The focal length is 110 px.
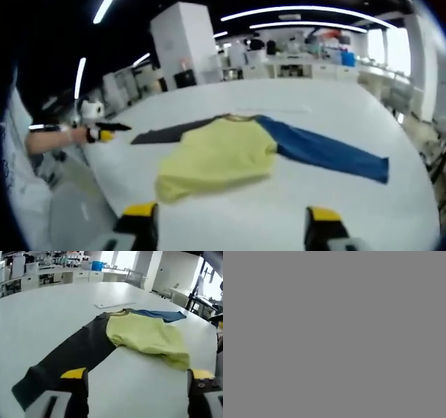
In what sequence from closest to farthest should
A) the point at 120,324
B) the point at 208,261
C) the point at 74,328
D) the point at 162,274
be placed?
the point at 74,328 < the point at 120,324 < the point at 208,261 < the point at 162,274

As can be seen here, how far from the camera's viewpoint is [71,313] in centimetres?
45.0

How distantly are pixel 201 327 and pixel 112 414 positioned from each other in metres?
0.722

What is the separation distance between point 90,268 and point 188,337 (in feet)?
9.193

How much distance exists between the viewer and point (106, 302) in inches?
23.86

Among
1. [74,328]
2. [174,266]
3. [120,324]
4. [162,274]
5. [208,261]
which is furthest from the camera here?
[162,274]

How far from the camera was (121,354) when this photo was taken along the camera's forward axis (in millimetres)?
299

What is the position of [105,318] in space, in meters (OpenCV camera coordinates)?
(-0.026, -0.063, 0.439)

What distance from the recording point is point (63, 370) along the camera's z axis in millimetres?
231

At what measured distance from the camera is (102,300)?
623mm

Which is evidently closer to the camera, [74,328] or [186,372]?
[186,372]

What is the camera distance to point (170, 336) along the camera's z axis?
1.260ft

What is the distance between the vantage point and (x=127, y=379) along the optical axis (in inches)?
9.21

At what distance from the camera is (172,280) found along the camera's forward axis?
155.59 inches

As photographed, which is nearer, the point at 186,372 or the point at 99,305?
the point at 186,372

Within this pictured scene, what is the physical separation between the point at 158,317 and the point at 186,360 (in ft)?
1.070

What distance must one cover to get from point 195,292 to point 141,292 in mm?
597

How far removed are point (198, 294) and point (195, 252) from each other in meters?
4.516

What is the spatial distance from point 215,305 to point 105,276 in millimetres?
2840

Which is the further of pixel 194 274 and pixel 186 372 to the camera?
pixel 194 274

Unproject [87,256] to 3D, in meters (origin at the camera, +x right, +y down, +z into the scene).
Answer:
(-1.452, -3.742, 4.294)

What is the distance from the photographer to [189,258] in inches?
116.74

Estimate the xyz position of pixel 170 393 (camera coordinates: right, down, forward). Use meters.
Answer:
(0.129, 0.145, 0.201)
